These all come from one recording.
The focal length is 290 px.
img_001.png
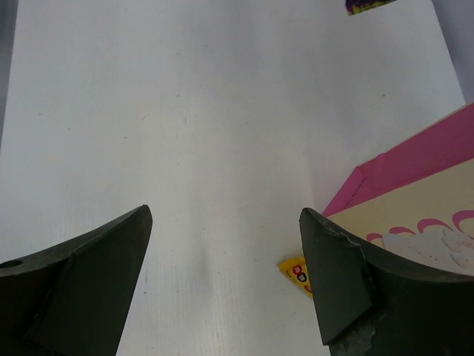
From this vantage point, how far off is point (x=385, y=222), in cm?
About 29.3 cm.
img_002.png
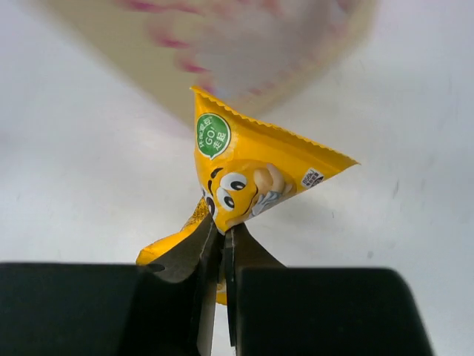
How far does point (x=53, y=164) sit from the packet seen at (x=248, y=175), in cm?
About 39.3 cm.
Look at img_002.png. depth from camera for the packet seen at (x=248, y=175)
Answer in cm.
About 10.6 cm.
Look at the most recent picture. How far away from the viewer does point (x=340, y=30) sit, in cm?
About 25.5 cm.
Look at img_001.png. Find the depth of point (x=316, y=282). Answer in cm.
About 12.1 cm.
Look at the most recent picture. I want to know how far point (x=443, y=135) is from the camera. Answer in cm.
About 28.3 cm.
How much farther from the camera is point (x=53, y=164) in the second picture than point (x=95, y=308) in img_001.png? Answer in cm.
30.8 cm.
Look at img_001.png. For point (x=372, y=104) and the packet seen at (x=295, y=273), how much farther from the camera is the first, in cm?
About 11.6 cm.
